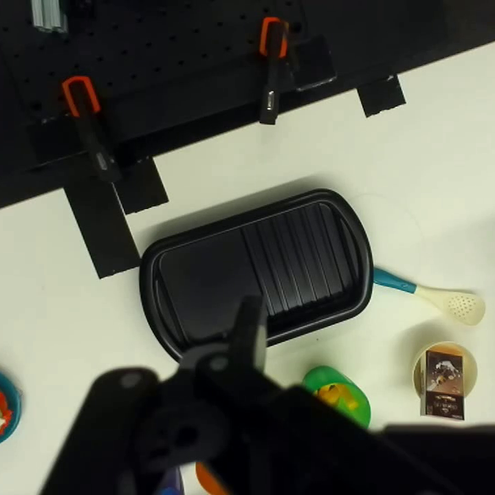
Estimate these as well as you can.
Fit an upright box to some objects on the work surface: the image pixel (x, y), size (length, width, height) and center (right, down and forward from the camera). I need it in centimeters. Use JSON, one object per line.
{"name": "beige round bowl", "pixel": [469, 366], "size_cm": [7.6, 6.8, 4.2], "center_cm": [23.6, 14.1, 59.3]}

